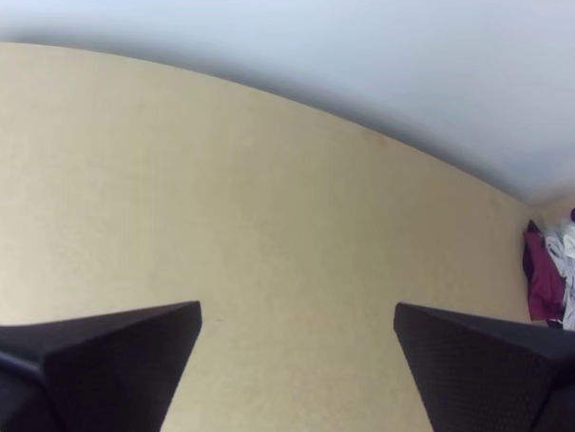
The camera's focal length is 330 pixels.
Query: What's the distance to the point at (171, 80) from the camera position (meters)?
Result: ~0.32 meters
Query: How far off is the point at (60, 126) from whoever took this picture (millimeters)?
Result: ~241 millimeters
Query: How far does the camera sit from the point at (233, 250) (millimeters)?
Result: ~277 millimeters
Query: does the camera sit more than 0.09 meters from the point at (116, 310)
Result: yep
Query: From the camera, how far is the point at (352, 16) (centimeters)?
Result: ~38 centimeters
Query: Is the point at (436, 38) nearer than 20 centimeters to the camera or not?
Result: nope
